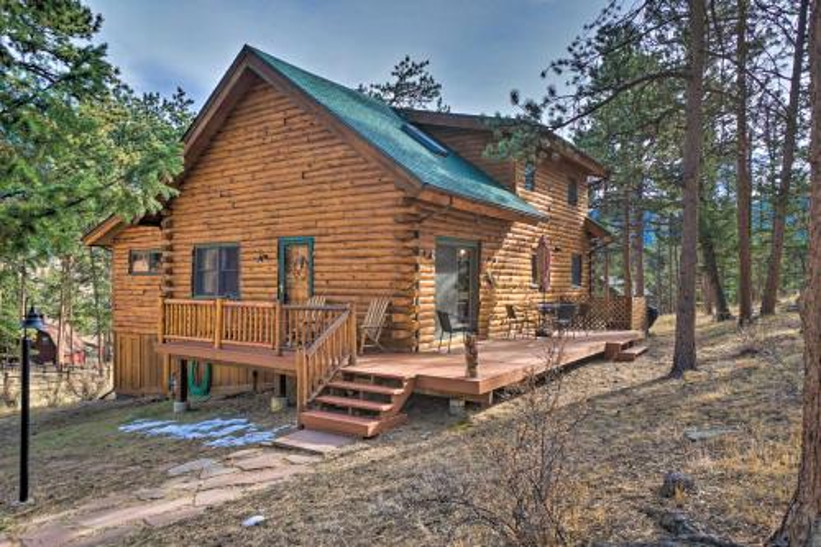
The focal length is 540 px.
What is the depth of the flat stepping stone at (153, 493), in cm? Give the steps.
Edge pixels: (137, 496), (166, 492)
Physical size ~ 30.9 cm
Size in pixels = sqrt((166 - 137)**2 + (496 - 492)**2) = 29 px
Distance from the camera = focal length * physical size / size in pixels = 540 * 30.9 / 29 = 575.4 cm
